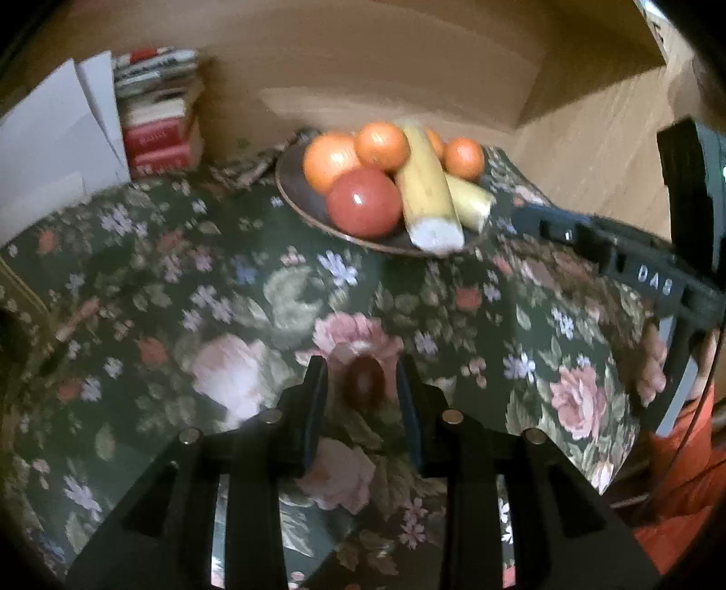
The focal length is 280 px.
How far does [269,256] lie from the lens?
0.576 ft

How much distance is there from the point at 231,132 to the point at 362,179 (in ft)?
0.784

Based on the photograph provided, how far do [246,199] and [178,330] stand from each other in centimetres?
12.4

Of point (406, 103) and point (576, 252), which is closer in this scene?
point (576, 252)

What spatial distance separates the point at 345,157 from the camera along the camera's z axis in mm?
178

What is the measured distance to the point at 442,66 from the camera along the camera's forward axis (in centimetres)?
28.2

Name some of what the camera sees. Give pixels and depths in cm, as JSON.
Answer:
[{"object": "red tomato", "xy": [363, 203], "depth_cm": 15.5}, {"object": "brown plate", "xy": [295, 202], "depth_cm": 18.6}]

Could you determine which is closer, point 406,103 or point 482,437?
point 482,437

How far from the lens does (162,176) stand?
167 millimetres

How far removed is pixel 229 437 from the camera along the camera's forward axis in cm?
6.9

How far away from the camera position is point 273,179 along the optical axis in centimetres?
23.0

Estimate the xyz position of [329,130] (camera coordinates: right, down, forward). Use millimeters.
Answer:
(-45, -216, 324)

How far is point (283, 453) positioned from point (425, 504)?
7.5cm

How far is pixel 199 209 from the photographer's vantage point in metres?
0.179

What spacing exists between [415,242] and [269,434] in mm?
138

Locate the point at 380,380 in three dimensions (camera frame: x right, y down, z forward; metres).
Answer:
(0.009, 0.042, 0.131)

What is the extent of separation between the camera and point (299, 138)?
11.00 inches

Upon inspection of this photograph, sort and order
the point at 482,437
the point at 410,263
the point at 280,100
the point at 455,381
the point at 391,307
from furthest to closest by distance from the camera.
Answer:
1. the point at 280,100
2. the point at 410,263
3. the point at 391,307
4. the point at 455,381
5. the point at 482,437
